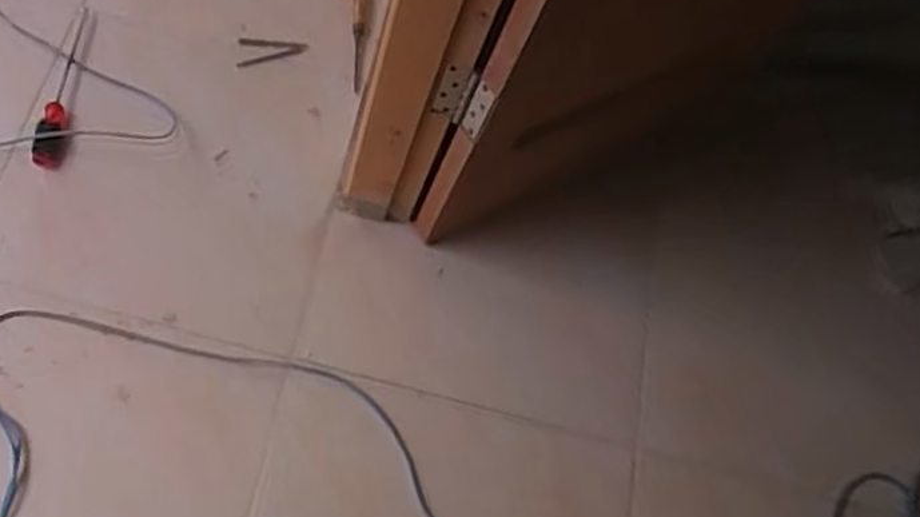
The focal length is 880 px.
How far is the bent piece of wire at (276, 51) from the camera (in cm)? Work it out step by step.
Edges: (238, 47), (307, 47)
Actual size ≈ 11.5 cm
Size in the image = 307 − 238 = 69 px
Distance from the camera = focal length × actual size / size in the image = 880 × 11.5 / 69 = 146.7 cm
